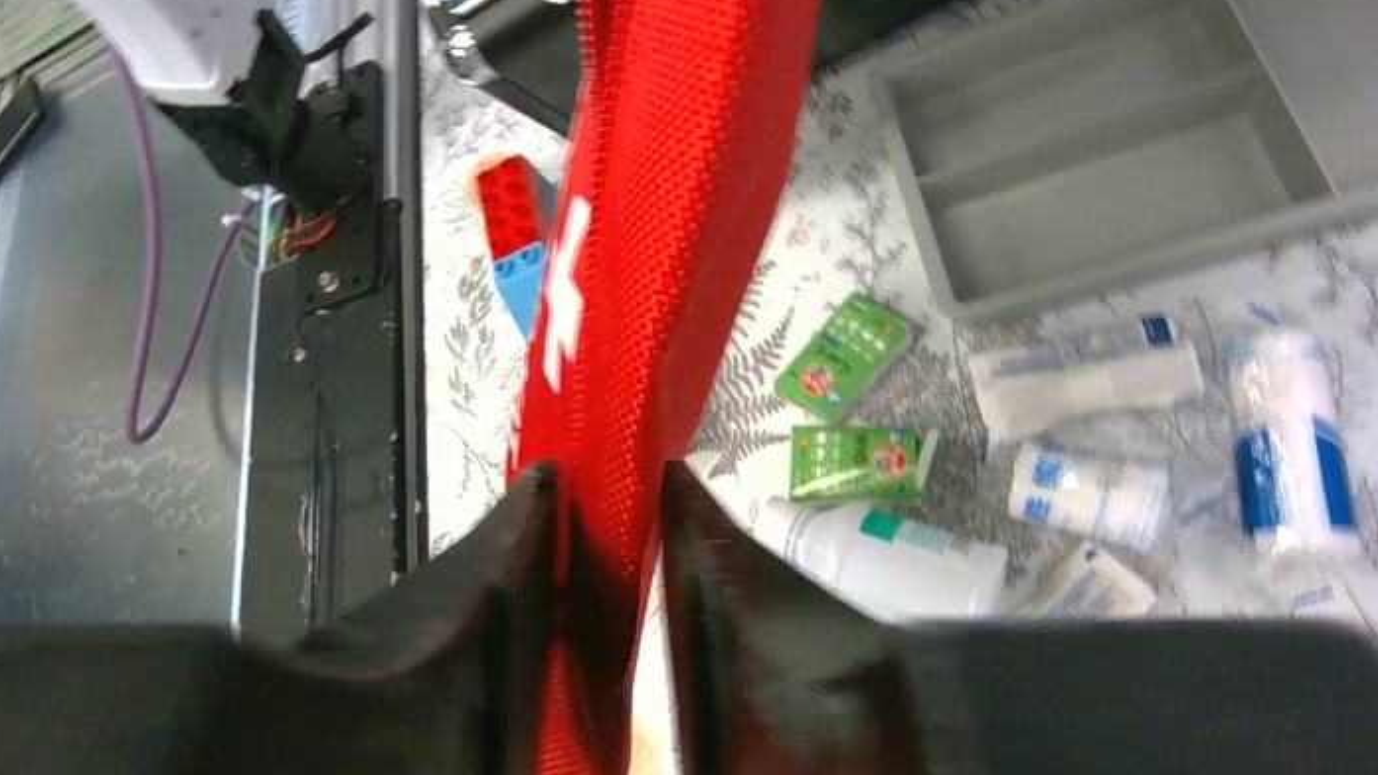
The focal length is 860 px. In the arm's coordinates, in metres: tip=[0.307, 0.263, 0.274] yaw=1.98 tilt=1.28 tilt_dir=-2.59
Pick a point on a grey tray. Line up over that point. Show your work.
Grey tray: pixel (1189, 117)
Going straight down, the gripper lands at: (877, 618)
Error right in the image ~ 0.163 m
Error up in the image ~ 0.206 m
Image right, in the arm's axes = (cos(yaw), sin(yaw)) = (cos(1.98), sin(1.98)) = (-0.398, 0.917)
Image up, in the arm's axes = (-sin(yaw), cos(yaw)) = (-0.917, -0.398)
Move = error right * image right + error up * image up = 0.163 * (-0.398, 0.917) + 0.206 * (-0.917, -0.398) = (-0.254, 0.067) m
Target = tip + move = (0.307, 0.263) + (-0.254, 0.067) = (0.053, 0.330) m
Length of the move = sqrt((-0.254)**2 + 0.067**2) = 0.263 m
Lined up already (within 0.02 m)? 0.263 >= 0.02, so no
